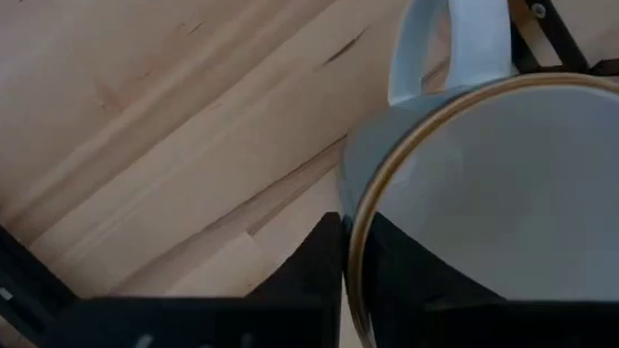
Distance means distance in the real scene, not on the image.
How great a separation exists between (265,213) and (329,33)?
0.343ft

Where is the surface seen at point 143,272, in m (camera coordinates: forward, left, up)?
(0.211, 0.096, -0.057)

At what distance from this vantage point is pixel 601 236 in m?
0.114

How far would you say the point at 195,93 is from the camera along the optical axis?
0.627 feet

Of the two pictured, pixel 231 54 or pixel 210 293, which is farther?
pixel 210 293

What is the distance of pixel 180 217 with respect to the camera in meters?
0.205

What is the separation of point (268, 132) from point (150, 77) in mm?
67

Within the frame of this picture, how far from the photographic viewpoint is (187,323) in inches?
1.38

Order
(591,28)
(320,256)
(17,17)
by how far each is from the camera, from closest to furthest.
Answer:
(320,256)
(591,28)
(17,17)

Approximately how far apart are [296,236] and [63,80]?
0.488 ft

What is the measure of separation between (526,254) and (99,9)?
8.72 inches

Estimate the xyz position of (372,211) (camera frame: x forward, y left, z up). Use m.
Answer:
(0.089, -0.016, -0.009)

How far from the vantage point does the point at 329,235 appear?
8.7cm

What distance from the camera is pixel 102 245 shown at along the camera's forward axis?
207mm

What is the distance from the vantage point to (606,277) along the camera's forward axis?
0.377 ft

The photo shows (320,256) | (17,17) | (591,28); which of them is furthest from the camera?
(17,17)

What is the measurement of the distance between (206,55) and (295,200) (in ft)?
0.298

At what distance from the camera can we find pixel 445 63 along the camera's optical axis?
0.627 feet

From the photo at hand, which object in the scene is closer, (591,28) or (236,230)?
(591,28)

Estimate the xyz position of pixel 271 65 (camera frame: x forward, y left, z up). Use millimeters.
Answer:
(189, 20, 57)

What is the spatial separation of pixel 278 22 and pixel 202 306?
0.575ft

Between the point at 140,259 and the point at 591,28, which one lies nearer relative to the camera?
the point at 591,28

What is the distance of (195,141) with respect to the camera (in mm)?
197
